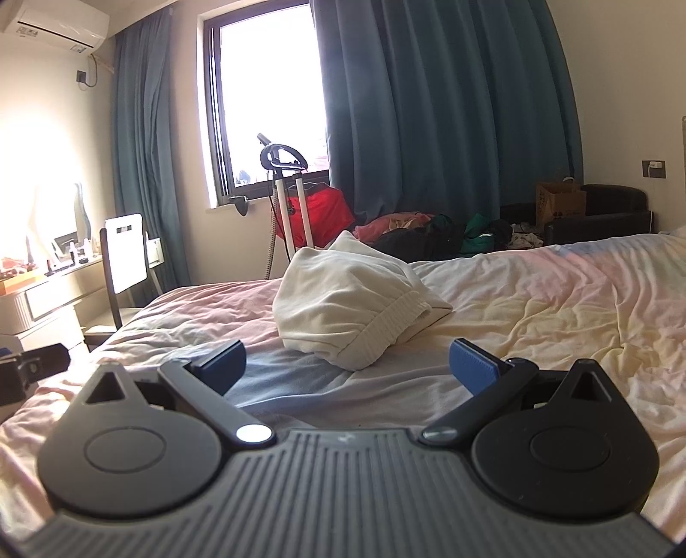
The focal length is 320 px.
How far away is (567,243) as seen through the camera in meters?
1.031

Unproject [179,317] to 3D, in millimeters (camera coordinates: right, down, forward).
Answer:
(-373, 113, 627)

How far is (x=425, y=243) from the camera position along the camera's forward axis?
1.194 metres

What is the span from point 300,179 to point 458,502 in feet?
4.754

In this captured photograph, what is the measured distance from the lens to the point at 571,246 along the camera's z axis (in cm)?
70.9

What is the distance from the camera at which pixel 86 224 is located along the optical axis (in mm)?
1404

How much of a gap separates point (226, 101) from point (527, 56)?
1941 mm

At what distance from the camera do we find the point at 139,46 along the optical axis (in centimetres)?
146.0

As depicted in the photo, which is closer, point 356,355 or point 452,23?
point 356,355

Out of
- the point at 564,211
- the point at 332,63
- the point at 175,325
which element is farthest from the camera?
the point at 332,63

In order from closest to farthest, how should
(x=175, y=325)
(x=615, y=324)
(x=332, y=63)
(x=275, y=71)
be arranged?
1. (x=615, y=324)
2. (x=175, y=325)
3. (x=332, y=63)
4. (x=275, y=71)

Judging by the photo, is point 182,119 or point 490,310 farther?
point 182,119

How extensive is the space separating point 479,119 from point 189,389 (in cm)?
186.5

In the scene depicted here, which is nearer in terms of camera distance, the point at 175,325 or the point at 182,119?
the point at 175,325

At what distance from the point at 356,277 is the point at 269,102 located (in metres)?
1.740

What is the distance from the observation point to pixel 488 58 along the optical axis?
1.443m

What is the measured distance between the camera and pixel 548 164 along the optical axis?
1568 mm

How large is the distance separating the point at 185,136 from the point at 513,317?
6.751 ft

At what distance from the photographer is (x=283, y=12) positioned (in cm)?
158.0

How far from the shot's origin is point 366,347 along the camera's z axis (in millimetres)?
391

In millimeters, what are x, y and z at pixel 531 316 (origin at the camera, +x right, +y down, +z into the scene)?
(310, 85, 476)

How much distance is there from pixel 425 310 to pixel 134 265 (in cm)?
150.5

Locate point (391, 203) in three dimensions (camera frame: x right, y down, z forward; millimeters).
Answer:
(221, -333, 1662)
